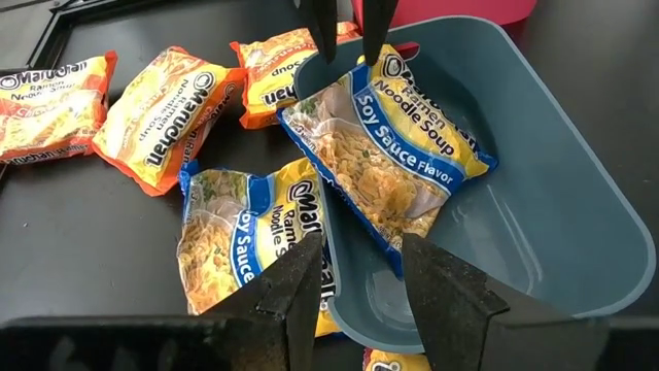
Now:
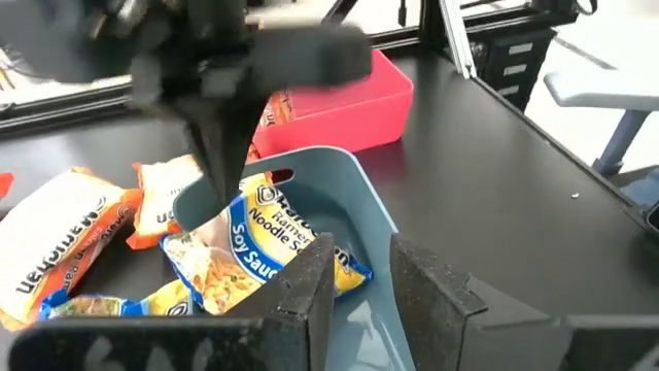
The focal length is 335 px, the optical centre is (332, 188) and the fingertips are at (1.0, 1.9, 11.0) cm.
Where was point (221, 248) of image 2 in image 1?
[348, 120]
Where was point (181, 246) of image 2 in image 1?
[304, 117]
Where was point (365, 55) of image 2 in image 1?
out of view
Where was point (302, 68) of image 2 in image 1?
out of view
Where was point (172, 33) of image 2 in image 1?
out of view
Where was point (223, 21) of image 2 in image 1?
out of view
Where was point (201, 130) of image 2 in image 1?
out of view
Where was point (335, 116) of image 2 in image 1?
out of view
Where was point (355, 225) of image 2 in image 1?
[482, 110]
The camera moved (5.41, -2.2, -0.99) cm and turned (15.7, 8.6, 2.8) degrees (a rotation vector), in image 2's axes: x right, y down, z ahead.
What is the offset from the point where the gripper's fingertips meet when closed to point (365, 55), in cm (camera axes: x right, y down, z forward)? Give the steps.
In image 1: out of view, so can't triangulate
Estimated depth ~ 15.9 cm
Right of the camera = (x - centre x) * depth / focal length = (365 - 332) * 15.9 / 335 = 1.6 cm
Down from the camera = (y - centre y) * depth / focal length = (55 - 188) * 15.9 / 335 = -6.3 cm
From the fingertips = (right, down, depth) - fingertips = (1.6, -6.3, 15.9) - (1.0, 1.9, 11.0) = (0.6, -8.2, 4.9) cm
Between the fingers? no
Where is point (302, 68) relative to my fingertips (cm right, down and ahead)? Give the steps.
In image 1: out of view, so can't triangulate
Estimated depth ~ 13.7 cm
Right of the camera = (x - centre x) * depth / focal length = (302 - 332) * 13.7 / 335 = -1.2 cm
Down from the camera = (y - centre y) * depth / focal length = (68 - 188) * 13.7 / 335 = -4.9 cm
From the fingertips = (right, down, depth) - fingertips = (-1.2, -4.9, 13.7) - (1.0, 1.9, 11.0) = (-2.2, -6.8, 2.7) cm
Between the fingers? no
